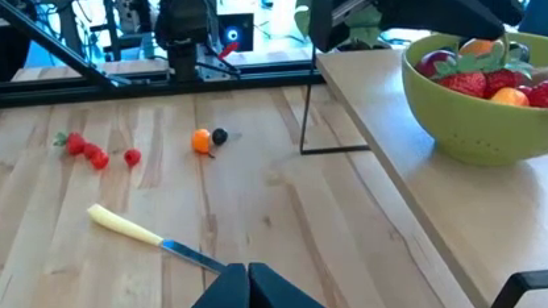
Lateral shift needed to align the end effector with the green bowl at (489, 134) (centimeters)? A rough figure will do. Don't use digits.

Eighteen centimetres right

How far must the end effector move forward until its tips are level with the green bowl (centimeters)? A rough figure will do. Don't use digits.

Twenty centimetres

